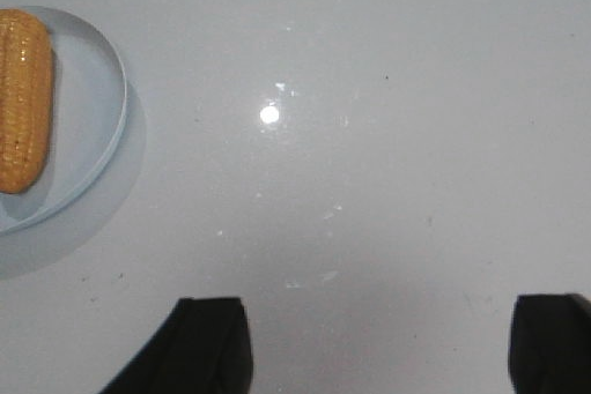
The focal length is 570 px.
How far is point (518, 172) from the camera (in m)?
0.387
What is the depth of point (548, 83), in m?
0.416
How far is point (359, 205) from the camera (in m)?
0.379
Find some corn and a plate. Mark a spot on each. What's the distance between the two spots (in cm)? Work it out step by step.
Corn: pixel (23, 95), depth ≈ 37.8 cm
Plate: pixel (98, 129), depth ≈ 40.5 cm
Difference across the image ≈ 4.2 cm
Depth difference = 40.5 - 37.8 = 2.7 cm
Straight-line distance = sqrt(difference across the image^2 + depth difference^2) = sqrt(4.2^2 + 2.7^2) = 5.0 cm
